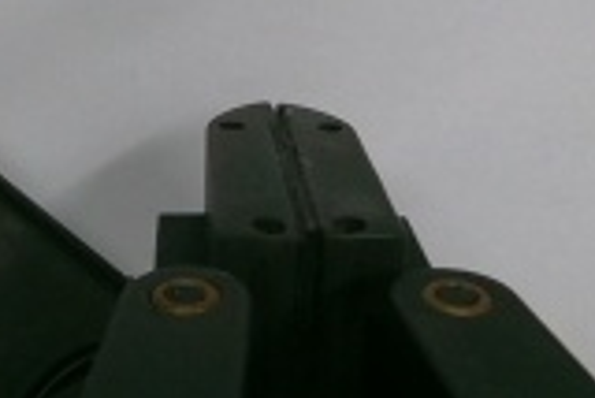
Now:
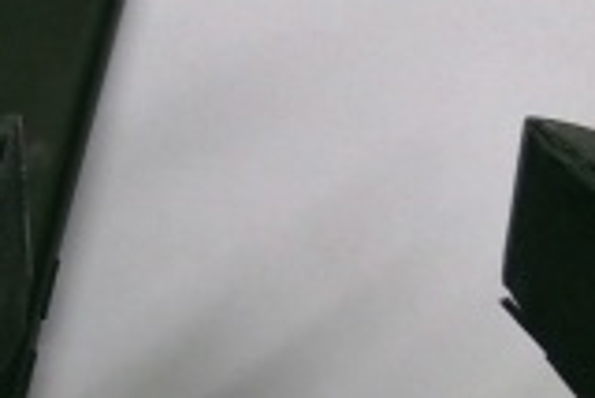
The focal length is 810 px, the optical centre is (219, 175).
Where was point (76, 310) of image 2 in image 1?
out of view
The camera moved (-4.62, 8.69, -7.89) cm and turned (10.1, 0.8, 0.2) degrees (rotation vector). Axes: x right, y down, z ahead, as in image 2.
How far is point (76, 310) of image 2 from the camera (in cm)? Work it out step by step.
Same point in image 1: out of view, so can't triangulate
Depth by eye ≈ 13.9 cm
